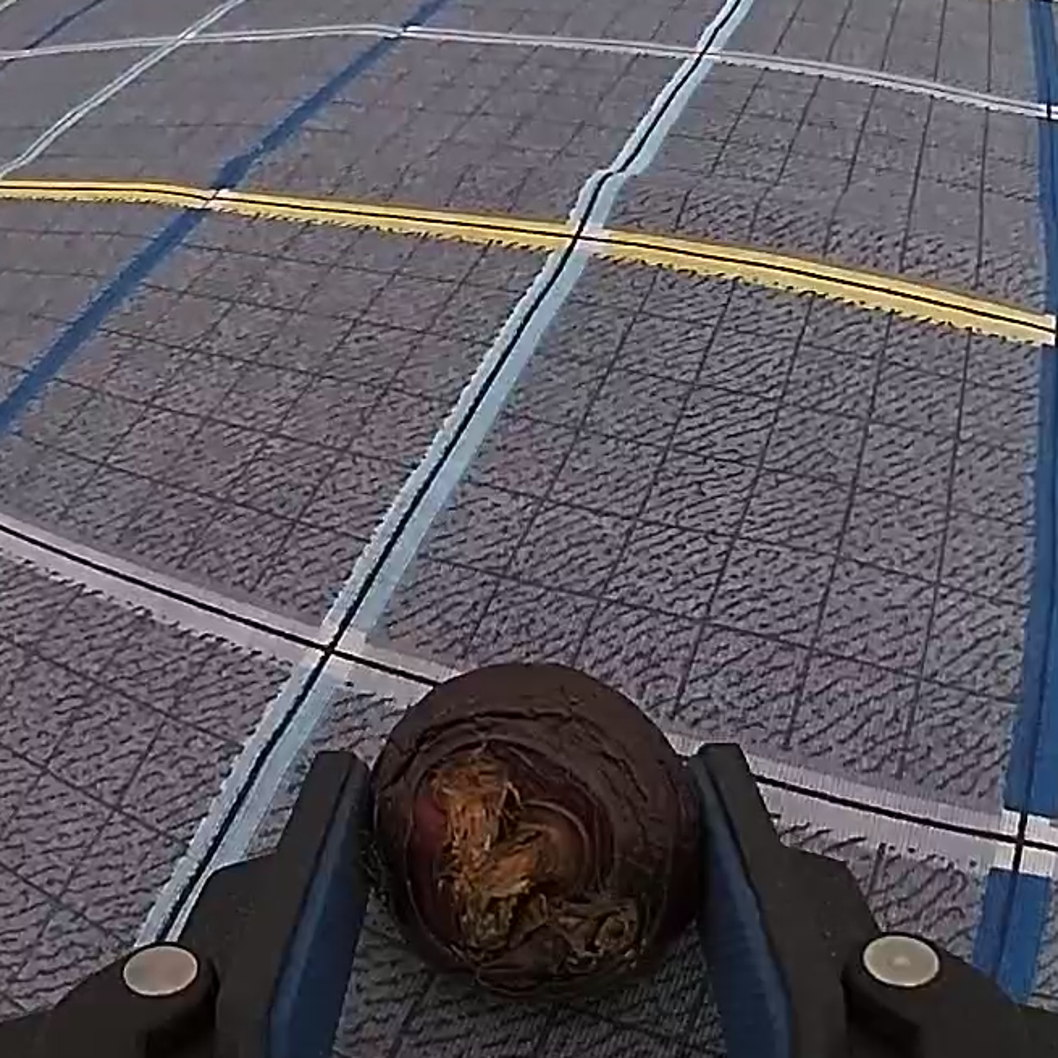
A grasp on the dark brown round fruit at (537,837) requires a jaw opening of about 3 centimetres.
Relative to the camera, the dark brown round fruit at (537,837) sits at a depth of 10 centimetres.
